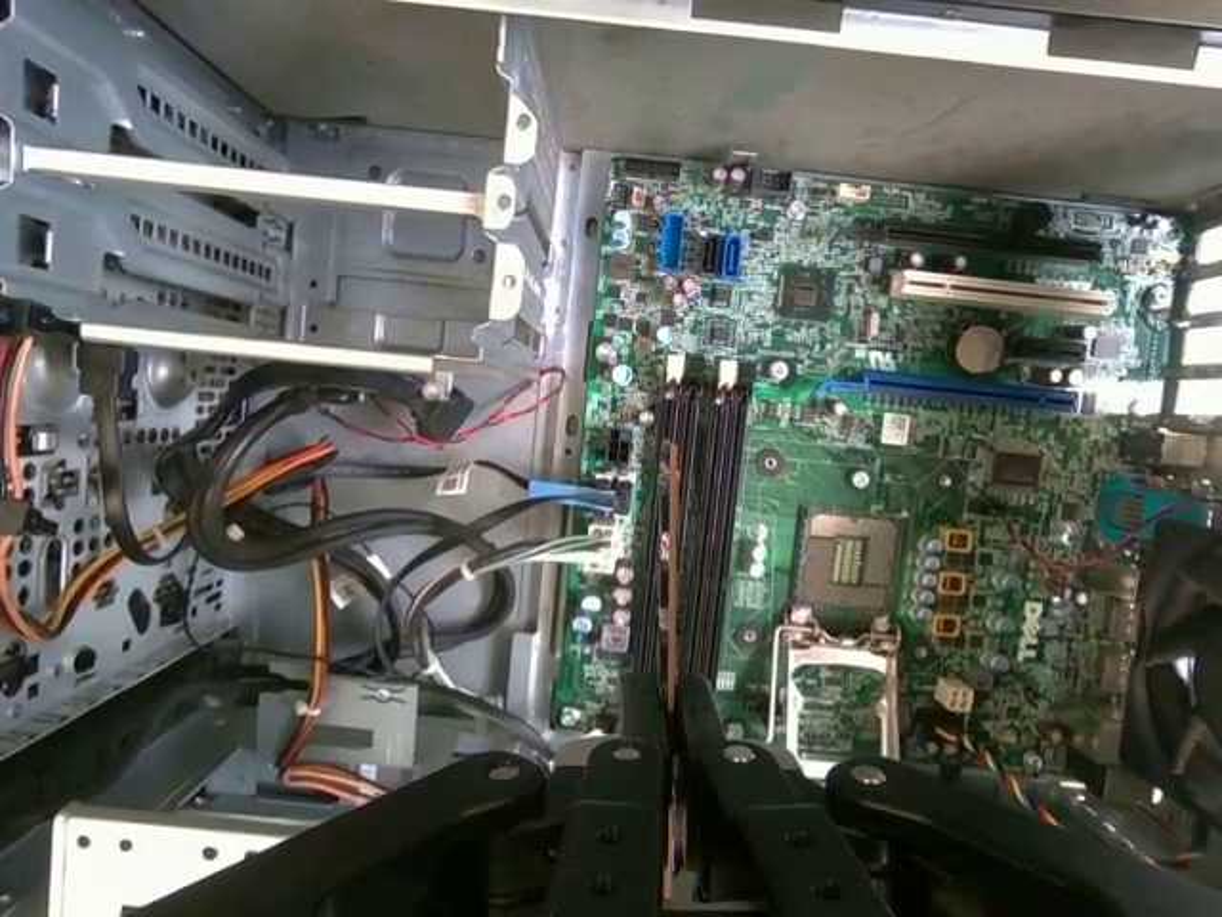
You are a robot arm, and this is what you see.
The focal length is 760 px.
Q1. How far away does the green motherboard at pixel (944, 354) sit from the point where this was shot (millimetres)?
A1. 315 millimetres.

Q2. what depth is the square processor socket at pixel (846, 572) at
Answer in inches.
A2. 13 inches.

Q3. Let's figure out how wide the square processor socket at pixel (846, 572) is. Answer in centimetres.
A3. 4 centimetres.

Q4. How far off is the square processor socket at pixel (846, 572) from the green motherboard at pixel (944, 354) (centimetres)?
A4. 10 centimetres.

